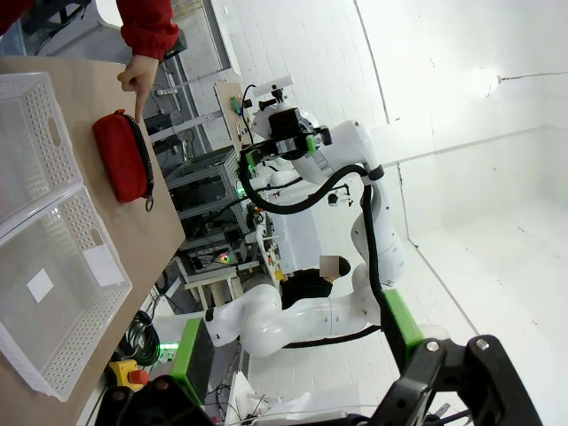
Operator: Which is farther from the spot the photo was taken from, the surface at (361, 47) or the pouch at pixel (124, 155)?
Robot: surface at (361, 47)
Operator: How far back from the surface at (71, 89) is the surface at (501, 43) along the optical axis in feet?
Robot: 8.3
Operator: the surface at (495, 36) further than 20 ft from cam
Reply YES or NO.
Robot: NO
